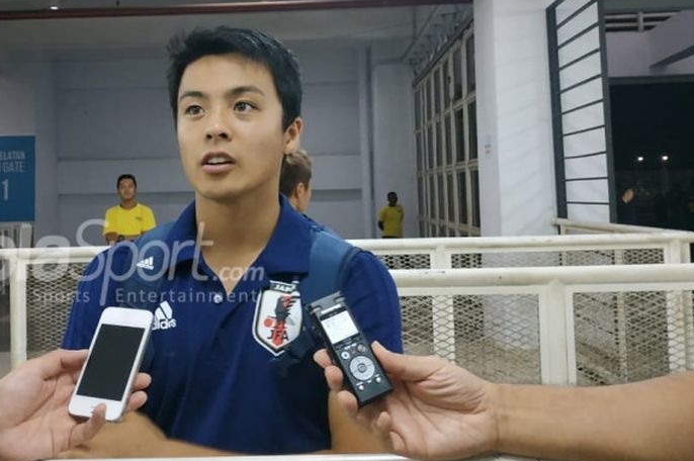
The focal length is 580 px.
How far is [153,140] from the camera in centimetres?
1084

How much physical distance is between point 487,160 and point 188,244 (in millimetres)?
4115

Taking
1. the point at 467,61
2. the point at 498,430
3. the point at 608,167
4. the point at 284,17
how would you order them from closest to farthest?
the point at 498,430, the point at 608,167, the point at 467,61, the point at 284,17

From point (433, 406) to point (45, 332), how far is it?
2.15m

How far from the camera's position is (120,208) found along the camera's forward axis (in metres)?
4.76

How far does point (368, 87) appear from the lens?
1026 cm

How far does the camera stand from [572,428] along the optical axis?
63cm

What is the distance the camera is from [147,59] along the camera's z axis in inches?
422

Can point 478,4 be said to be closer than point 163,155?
Yes

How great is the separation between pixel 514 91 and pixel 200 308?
4.06 metres

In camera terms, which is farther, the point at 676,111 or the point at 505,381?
the point at 676,111

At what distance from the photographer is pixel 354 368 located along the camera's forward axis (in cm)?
70

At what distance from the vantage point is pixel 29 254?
238cm

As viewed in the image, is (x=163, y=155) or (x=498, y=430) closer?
(x=498, y=430)

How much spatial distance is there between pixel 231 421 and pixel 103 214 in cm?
1069

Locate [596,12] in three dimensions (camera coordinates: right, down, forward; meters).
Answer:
(1.88, -1.65, 4.40)

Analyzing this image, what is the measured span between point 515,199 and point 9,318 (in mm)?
3506

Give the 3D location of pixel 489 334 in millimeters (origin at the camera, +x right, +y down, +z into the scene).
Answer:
(458, 334, 1876)

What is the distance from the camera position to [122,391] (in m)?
0.81

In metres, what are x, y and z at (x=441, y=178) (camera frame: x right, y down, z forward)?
(1.23, -0.68, 7.57)

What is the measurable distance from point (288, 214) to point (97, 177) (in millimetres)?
10593

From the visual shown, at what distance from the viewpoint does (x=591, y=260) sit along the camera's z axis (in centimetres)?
290

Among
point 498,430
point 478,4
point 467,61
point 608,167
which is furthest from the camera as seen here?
point 467,61
